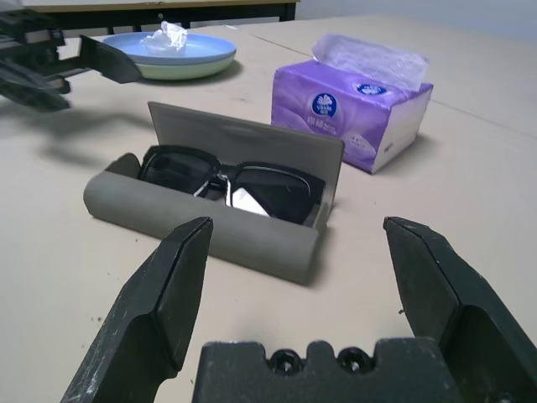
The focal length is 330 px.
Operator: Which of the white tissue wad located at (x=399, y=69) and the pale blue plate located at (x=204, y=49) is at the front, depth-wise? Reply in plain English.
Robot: The nearer one is the white tissue wad.
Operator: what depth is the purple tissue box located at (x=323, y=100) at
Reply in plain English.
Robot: About 11.5 in.
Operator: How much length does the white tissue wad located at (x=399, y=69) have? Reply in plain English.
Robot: About 4.1 in.
